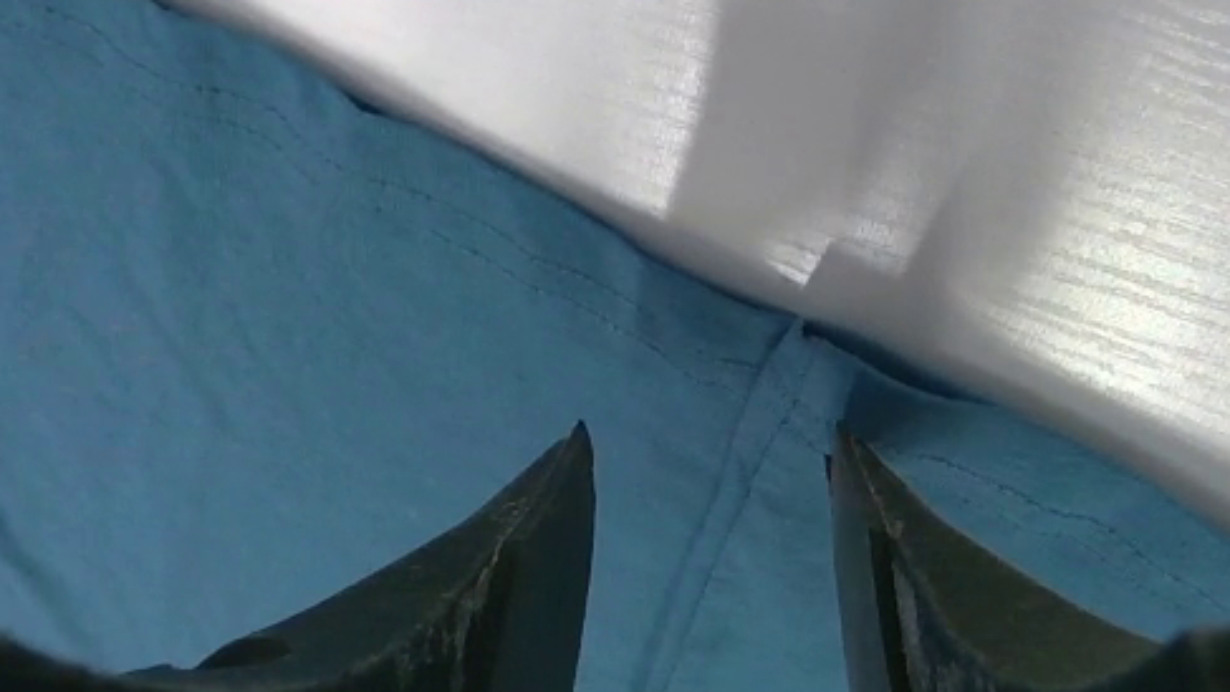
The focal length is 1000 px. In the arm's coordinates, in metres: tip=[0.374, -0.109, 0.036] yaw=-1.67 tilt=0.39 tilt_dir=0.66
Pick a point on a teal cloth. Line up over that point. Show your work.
Teal cloth: pixel (241, 352)
Spot straight below the gripper: (754, 370)
Gap right in the picture ≈ -0.106 m
Gap up in the picture ≈ -0.015 m
Picture right, in the arm's axes = (cos(yaw), sin(yaw)) = (cos(-1.67), sin(-1.67)) = (-0.099, -0.995)
Picture up, in the arm's axes = (-sin(yaw), cos(yaw)) = (0.995, -0.099)
Move = gap right × picture right + gap up × picture up = -0.106 × (-0.099, -0.995) + (-0.015) × (0.995, -0.099) = (-0.004, 0.107) m
Target = tip + move = (0.374, -0.109) + (-0.004, 0.107) = (0.370, -0.002) m
Length of the move = √((-0.004)² + 0.107²) = 0.107 m
Lined up to begin with (within 0.02 m)? 0.107 ≥ 0.02, so no
